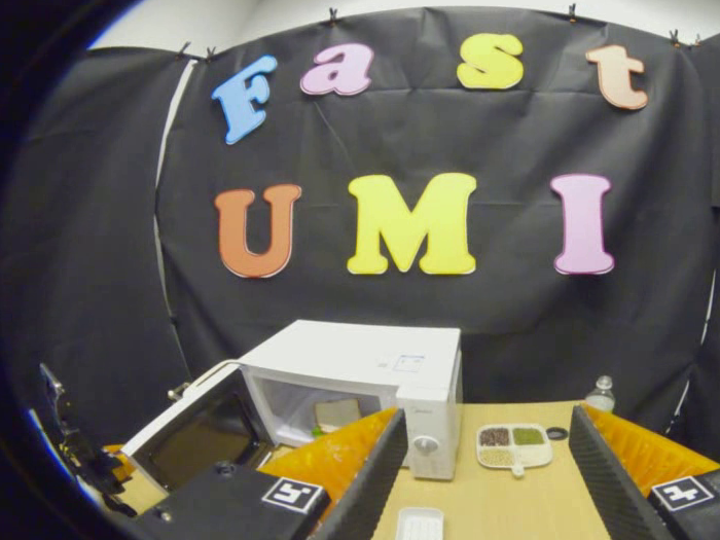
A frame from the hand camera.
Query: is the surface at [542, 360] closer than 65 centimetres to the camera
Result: no
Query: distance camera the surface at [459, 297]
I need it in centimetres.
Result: roughly 89.1 centimetres
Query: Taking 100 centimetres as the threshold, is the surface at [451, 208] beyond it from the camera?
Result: no
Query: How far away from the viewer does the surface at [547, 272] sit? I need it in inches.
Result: roughly 31.1 inches
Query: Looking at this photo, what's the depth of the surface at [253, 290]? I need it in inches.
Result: roughly 41.9 inches
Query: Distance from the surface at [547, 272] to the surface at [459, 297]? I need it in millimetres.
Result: roughly 265 millimetres
